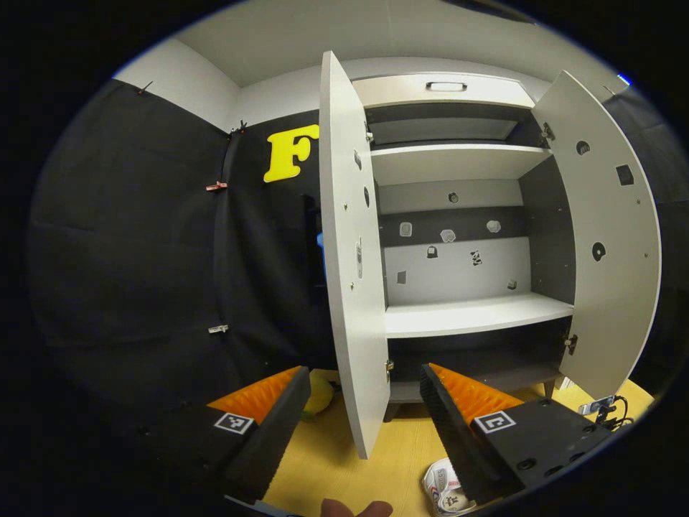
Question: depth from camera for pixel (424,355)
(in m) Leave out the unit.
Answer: 0.648

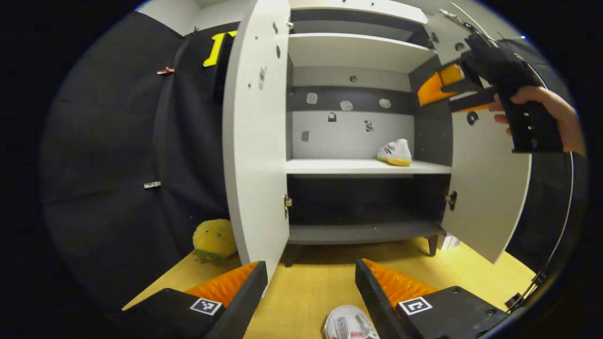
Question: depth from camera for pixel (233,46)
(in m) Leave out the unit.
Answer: 0.167

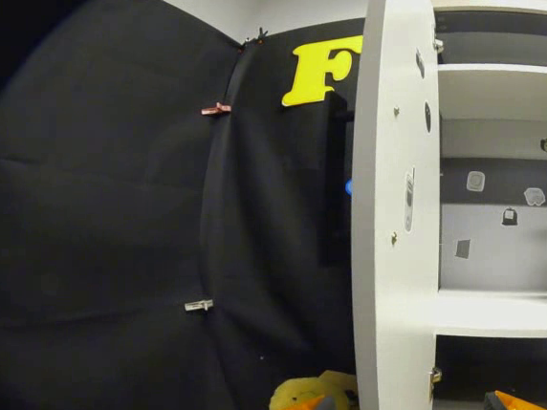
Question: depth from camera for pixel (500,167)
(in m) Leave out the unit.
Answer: 0.533

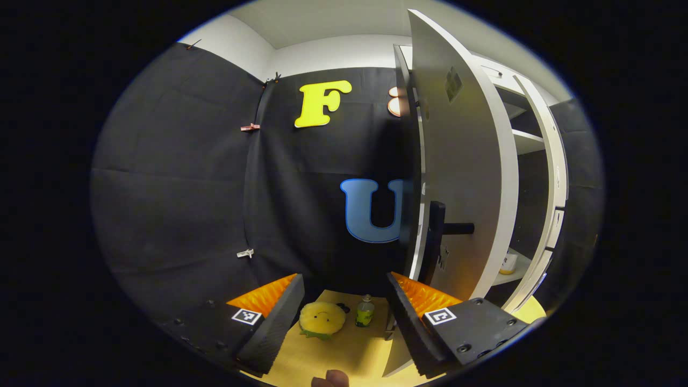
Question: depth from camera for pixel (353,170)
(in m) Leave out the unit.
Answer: 0.765

